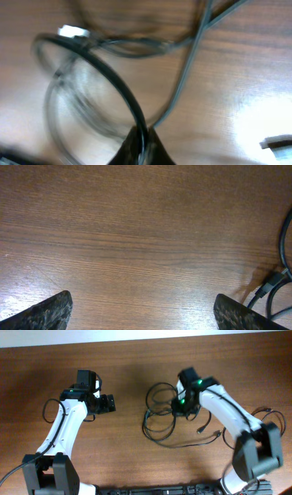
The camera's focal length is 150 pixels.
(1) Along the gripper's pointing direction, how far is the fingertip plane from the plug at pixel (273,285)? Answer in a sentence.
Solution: Along where the gripper points, the separation between its tips and the plug at pixel (273,285) is 0.095 metres.
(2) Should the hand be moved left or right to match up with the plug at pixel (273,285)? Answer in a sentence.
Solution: For alignment with the plug at pixel (273,285), the direction of travel is right.
